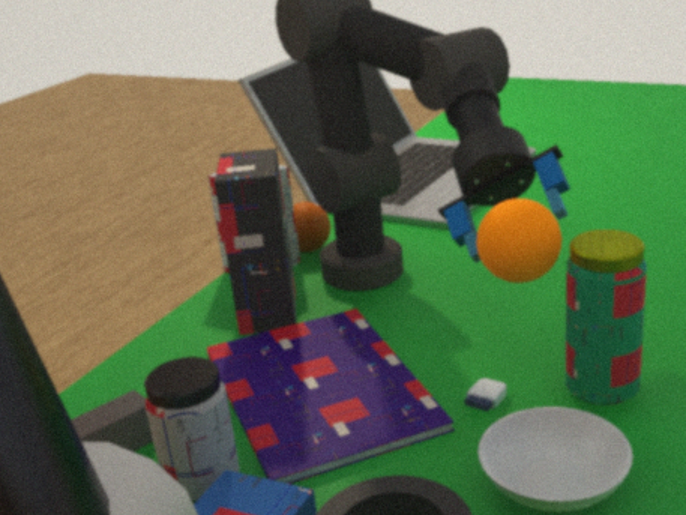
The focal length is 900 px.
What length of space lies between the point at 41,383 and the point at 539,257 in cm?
49.6

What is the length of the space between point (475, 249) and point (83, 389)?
1.363ft

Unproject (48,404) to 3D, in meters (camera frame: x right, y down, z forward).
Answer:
(-0.120, 0.060, 0.380)

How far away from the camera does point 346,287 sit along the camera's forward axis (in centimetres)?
105.5

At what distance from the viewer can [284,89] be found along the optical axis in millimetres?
1335

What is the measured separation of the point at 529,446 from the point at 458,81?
0.384 meters

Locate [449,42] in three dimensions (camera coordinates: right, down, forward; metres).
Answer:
(0.112, -0.224, 0.933)

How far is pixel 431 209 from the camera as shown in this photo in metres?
1.239

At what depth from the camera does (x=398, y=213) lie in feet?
4.051

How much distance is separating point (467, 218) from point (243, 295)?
264 mm

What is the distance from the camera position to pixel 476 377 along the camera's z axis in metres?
0.864

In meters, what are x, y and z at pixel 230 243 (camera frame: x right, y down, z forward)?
(-0.116, -0.014, 0.943)

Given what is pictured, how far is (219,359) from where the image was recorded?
0.926 meters

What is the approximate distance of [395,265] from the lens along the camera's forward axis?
3.477ft

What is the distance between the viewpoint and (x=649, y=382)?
0.826 m

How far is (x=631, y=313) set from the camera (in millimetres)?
757
